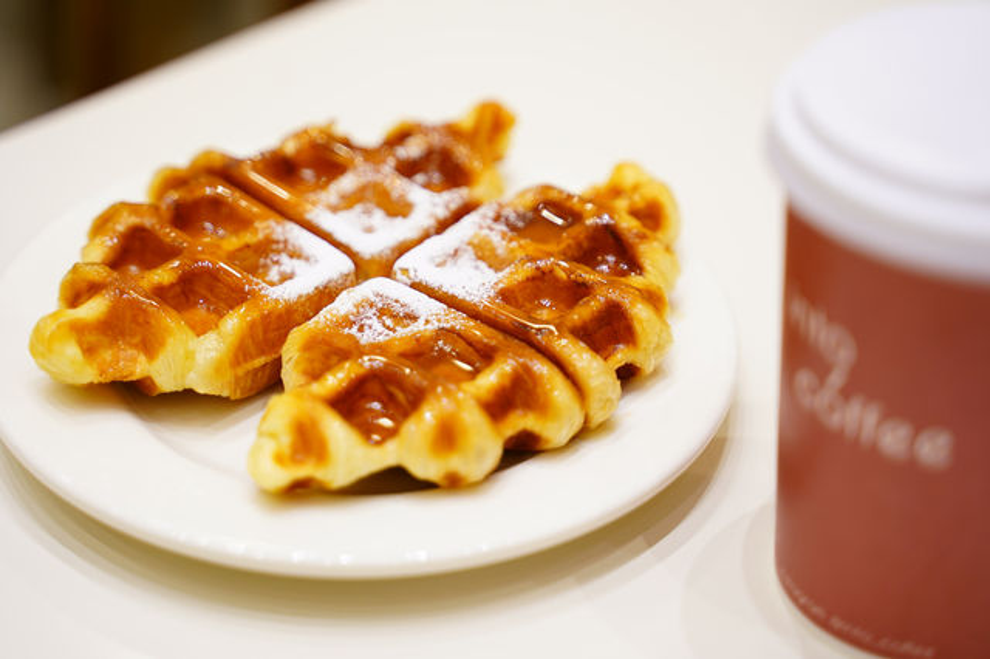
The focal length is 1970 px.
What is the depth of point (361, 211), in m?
0.479
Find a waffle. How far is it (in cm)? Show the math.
Position in the image: (376, 183)
Edges: (191, 167), (494, 170)
Size in the image = sqrt((494 - 191)^2 + (170 - 167)^2) = 303 px
Actual size ≈ 7.5 cm
Depth = focal length * actual size / size in the image = 1970 * 7.5 / 303 = 48.8 cm
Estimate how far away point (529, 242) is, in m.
0.459
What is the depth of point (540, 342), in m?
0.424
